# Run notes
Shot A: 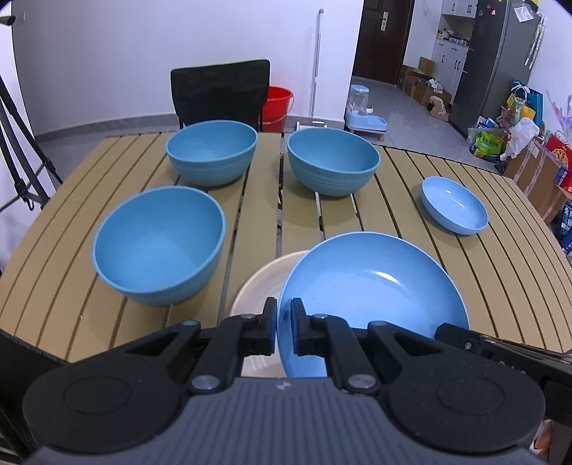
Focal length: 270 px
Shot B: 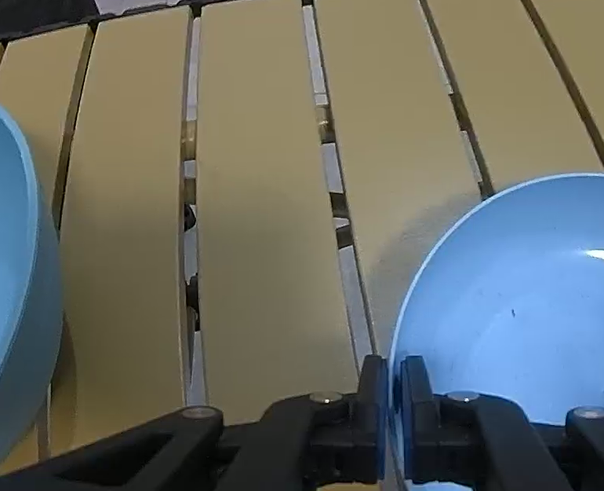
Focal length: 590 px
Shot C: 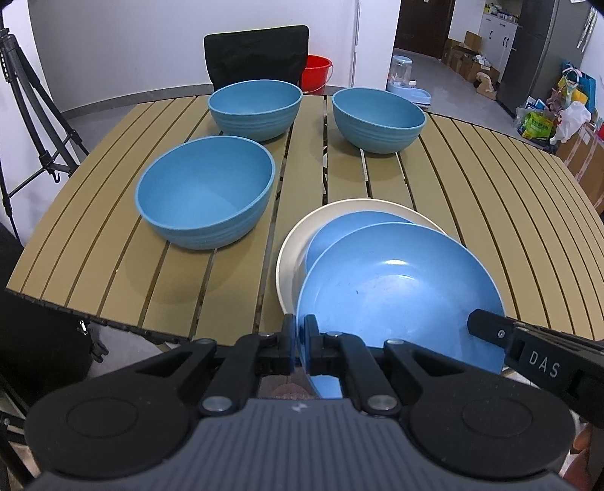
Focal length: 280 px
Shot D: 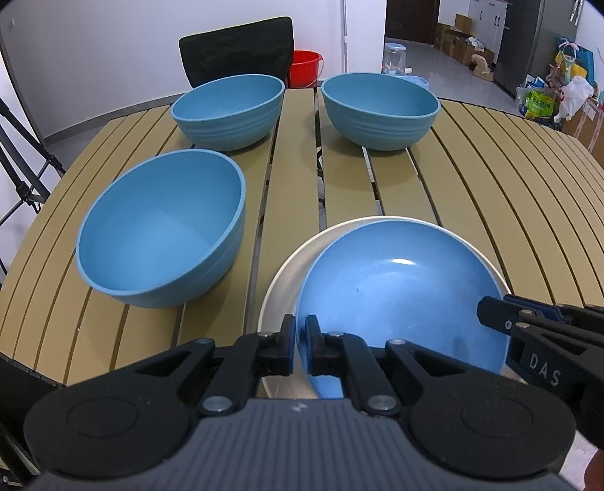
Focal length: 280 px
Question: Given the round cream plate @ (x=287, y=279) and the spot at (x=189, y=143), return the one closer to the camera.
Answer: round cream plate @ (x=287, y=279)

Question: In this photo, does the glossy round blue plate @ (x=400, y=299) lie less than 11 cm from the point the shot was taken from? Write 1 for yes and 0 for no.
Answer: 0

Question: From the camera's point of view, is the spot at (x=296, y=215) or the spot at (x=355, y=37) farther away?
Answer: spot at (x=355, y=37)

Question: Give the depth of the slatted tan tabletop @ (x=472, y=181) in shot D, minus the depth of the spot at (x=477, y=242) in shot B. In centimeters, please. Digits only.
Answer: 11.3

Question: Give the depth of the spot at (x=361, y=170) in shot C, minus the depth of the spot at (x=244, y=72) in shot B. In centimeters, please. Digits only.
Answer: 12.8

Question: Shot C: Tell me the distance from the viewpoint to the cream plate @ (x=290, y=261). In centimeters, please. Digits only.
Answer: 26.9

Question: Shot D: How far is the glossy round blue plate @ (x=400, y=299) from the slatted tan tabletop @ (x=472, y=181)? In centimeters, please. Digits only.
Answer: 21.5

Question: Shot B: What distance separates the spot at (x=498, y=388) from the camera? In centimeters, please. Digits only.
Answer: 18.2

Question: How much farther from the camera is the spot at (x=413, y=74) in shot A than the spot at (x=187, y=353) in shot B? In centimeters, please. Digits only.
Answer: 274.3

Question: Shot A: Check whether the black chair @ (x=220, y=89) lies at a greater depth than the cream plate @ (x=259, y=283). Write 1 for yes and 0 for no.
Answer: 1

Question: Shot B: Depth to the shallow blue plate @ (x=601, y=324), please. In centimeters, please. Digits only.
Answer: 18.7

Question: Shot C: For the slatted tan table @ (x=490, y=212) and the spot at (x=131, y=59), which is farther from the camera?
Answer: spot at (x=131, y=59)

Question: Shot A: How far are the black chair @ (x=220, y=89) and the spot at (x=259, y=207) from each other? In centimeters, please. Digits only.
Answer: 66.5

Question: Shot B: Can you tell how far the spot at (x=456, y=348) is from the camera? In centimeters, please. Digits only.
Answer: 18.5

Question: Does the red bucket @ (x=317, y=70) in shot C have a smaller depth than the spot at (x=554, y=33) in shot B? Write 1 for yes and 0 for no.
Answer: 0

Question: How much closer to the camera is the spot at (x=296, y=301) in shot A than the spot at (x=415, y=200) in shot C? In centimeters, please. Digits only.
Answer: 21.3

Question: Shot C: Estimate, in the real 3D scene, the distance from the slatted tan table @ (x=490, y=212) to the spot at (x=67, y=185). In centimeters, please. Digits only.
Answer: 72.6

